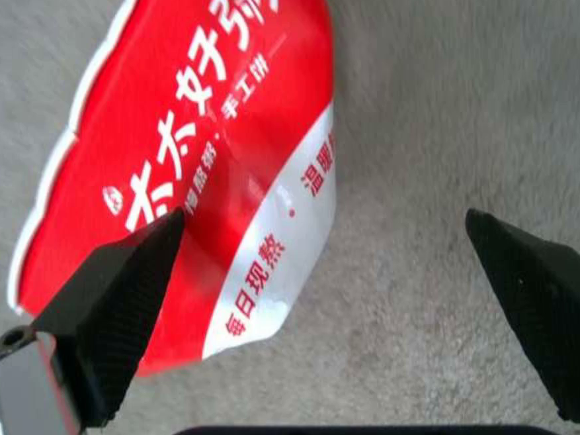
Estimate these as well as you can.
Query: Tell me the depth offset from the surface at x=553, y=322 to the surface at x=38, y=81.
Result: 0.100 m
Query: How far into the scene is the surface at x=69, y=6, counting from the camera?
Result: 0.175 m
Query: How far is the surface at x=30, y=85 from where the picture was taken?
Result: 0.181 m
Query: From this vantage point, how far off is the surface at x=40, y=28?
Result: 0.178 m
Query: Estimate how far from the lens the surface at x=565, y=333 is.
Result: 0.077 m
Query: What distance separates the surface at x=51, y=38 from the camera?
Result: 0.178 m
